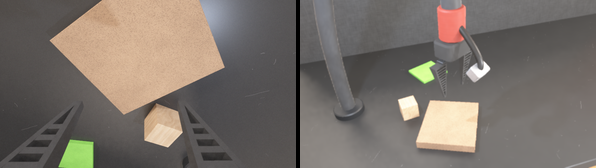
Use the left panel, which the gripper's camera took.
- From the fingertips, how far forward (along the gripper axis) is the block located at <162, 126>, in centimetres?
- Approx. 9 centimetres.
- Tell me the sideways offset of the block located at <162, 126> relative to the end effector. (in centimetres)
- Around 3 centimetres to the right.
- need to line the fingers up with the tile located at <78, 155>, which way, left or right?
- Hmm, left.
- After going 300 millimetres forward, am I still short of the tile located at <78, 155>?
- no
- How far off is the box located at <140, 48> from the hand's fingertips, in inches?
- Estimated at 4 inches.
